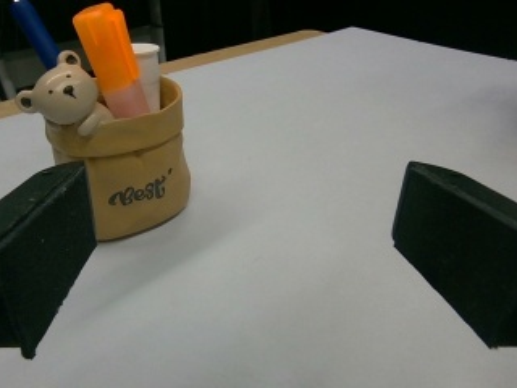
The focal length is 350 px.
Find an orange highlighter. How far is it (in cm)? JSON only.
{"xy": [99, 23], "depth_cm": 15.7}
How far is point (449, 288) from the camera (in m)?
0.08
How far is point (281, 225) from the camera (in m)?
0.23
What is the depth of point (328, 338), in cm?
16.4
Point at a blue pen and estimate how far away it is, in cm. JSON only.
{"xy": [47, 49], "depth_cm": 19.2}
